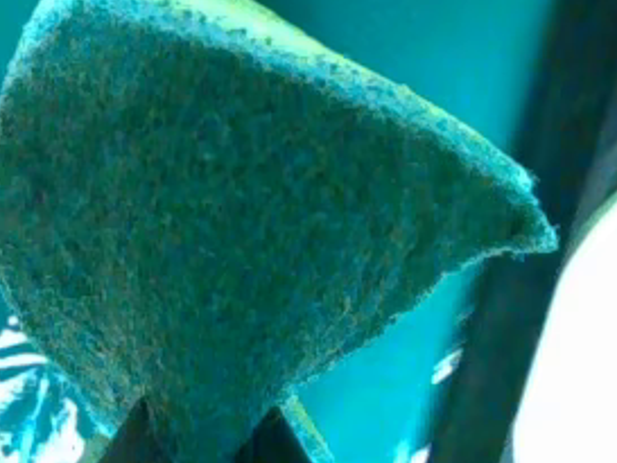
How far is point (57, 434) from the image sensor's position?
223 mm

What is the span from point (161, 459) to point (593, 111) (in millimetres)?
170

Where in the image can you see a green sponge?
(222, 199)

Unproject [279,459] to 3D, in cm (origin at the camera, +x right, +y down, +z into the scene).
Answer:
(-0.3, 2.3, 7.7)

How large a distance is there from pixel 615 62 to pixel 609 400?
114 mm

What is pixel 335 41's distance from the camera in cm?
21.5

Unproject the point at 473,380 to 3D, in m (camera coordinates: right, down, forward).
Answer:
(0.049, 0.045, 0.236)

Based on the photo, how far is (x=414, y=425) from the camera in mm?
246

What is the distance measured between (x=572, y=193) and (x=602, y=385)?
7.6 centimetres

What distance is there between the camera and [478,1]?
0.221 metres

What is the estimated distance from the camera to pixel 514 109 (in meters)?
0.230

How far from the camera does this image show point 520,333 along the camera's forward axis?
223 mm

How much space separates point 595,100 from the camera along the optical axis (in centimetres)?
20.9

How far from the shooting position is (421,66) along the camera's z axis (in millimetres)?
222

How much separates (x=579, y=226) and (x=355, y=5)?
8.8 centimetres
